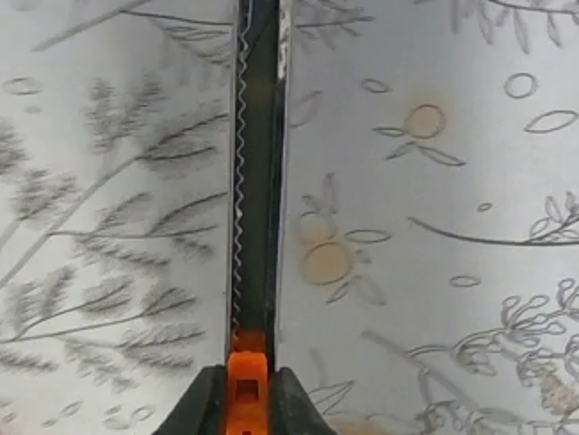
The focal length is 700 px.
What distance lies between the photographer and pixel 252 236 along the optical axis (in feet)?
0.410

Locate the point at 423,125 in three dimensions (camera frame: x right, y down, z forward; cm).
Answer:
(3.1, -2.1, 16.9)

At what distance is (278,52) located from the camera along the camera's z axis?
11.4 centimetres

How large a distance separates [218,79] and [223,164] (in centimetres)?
2.0

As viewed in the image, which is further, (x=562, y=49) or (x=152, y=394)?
(x=152, y=394)

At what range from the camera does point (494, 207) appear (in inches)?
6.83

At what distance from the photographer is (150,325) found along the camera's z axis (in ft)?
0.614

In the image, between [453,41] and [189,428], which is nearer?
[189,428]

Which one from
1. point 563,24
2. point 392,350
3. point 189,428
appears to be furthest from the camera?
point 392,350

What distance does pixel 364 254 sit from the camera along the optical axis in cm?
17.8

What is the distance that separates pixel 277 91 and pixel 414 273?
0.079 meters

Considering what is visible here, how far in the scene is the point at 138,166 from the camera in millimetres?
176

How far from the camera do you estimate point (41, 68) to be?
0.171 metres

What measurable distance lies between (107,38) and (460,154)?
0.289ft

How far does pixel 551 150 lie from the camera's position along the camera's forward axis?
16.9 centimetres

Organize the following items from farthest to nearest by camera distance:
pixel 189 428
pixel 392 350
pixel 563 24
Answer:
pixel 392 350 → pixel 563 24 → pixel 189 428

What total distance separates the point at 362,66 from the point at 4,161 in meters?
0.093

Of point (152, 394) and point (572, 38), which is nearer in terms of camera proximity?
point (572, 38)

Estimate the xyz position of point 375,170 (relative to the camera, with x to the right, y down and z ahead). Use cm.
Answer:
(2.0, -1.1, 17.3)

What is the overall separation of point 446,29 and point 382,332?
76 millimetres

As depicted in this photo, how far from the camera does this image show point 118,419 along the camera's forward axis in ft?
0.643

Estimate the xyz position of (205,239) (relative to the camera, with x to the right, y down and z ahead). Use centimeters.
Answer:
(-2.2, 0.6, 18.0)

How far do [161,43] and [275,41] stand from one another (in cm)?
6.2
